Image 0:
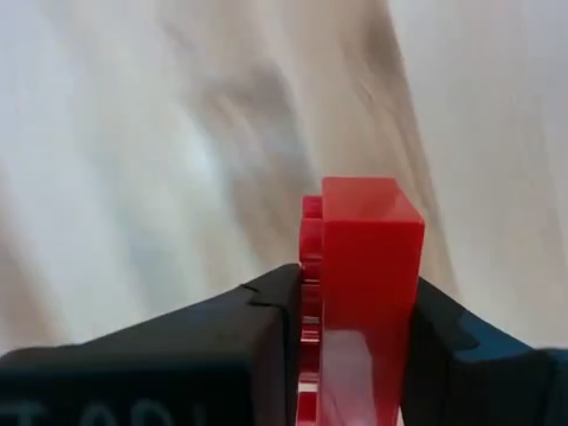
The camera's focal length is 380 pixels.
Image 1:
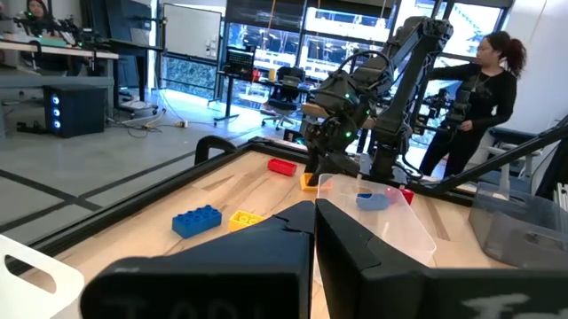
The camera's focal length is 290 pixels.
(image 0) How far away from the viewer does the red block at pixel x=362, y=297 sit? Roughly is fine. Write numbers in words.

Eight centimetres

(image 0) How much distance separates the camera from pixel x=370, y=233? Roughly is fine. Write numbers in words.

Seven centimetres

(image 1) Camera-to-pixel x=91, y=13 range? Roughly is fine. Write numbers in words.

Three hundred forty-nine centimetres

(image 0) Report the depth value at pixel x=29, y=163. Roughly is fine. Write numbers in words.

Seventeen centimetres

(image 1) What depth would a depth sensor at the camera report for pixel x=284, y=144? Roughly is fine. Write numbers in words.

Eighty-seven centimetres

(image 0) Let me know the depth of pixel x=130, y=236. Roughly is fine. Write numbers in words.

Seventeen centimetres

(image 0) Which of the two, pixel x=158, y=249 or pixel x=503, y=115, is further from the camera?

Pixel x=158, y=249

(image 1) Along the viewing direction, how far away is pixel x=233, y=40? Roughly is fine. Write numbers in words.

Four hundred thirty-eight centimetres

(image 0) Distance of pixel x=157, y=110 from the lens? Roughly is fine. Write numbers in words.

Sixteen centimetres

